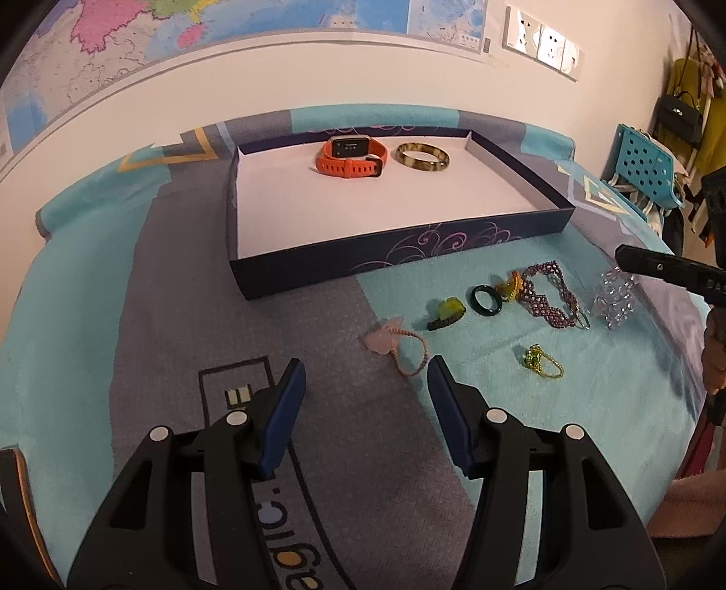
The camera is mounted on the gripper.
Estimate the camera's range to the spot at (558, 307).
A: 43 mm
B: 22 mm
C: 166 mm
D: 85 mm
C
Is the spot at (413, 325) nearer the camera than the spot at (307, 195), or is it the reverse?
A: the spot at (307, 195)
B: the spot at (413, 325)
B
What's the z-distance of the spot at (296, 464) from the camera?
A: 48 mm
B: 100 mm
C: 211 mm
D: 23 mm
B
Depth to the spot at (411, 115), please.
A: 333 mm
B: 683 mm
A
